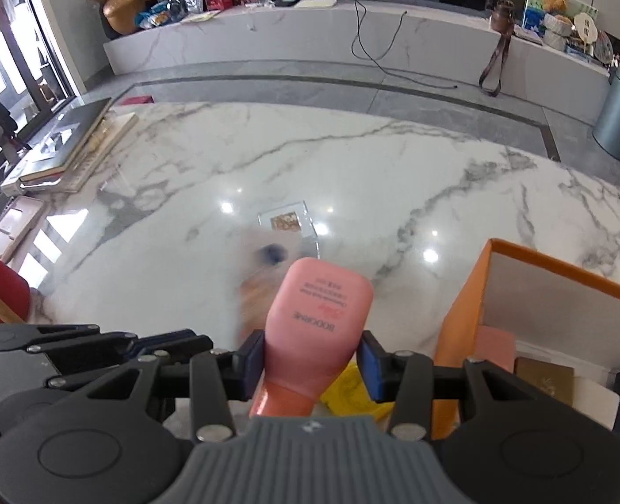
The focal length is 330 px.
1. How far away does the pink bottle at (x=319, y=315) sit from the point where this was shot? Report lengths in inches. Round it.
5 inches
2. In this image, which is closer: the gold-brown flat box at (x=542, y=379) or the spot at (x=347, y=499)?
The spot at (x=347, y=499)
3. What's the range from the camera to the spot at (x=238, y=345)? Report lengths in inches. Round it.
11 inches
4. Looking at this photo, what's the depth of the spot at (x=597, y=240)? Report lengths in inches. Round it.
12 inches
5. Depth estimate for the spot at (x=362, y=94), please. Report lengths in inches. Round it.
52 inches
